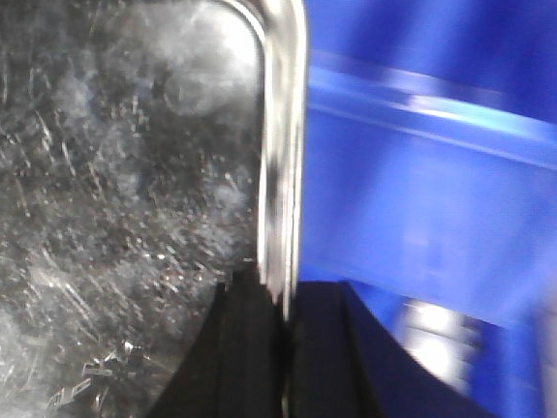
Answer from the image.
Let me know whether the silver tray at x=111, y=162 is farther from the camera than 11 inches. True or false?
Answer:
False.
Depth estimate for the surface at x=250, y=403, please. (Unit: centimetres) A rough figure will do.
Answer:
7
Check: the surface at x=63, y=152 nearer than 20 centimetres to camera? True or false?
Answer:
True.
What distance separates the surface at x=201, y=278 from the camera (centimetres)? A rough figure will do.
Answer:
14
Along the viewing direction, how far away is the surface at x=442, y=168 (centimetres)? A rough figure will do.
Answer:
26
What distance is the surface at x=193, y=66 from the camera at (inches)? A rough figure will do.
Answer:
5
